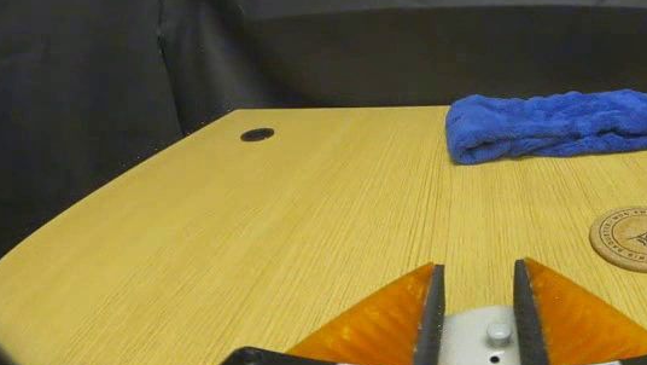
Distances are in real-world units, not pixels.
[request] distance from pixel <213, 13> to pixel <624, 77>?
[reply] 75.8 cm.
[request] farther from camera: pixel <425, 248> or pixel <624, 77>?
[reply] Pixel <624, 77>.
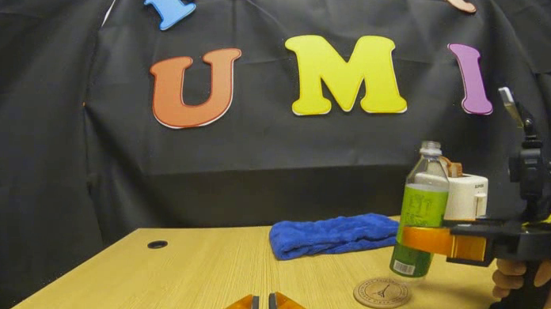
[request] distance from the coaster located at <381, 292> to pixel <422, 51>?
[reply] 78.4 cm.
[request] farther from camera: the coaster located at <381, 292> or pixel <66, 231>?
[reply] Pixel <66, 231>.
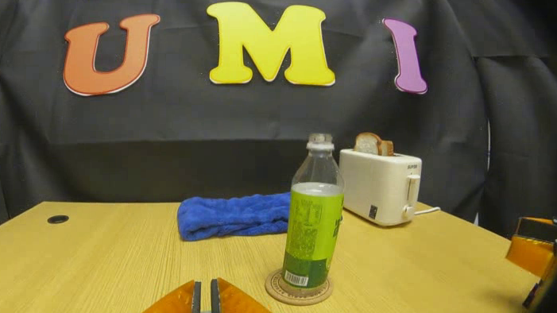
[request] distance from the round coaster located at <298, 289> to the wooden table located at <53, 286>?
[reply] 30.7 cm.
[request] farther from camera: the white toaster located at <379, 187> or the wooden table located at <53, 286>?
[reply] The white toaster.
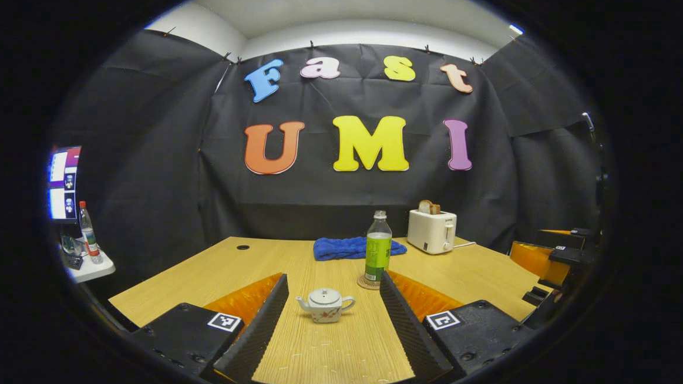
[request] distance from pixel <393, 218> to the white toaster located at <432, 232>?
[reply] 23.5 cm.
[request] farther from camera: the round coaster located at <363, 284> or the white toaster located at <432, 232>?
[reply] The white toaster.
